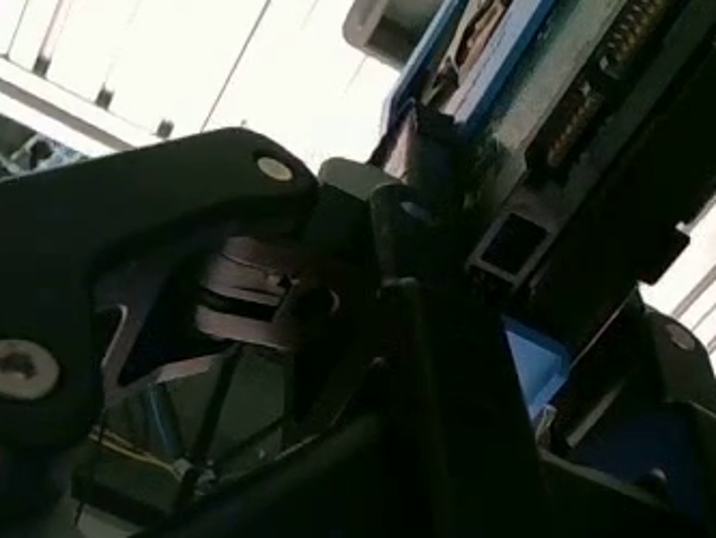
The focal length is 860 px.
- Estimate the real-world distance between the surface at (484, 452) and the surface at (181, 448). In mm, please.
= 1474
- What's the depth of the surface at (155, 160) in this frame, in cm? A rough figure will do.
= 11
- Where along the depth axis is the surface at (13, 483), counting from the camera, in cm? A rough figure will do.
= 7
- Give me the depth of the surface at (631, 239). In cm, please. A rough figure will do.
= 12
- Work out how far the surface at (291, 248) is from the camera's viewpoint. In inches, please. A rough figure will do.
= 4
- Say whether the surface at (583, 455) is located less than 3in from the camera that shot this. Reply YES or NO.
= NO
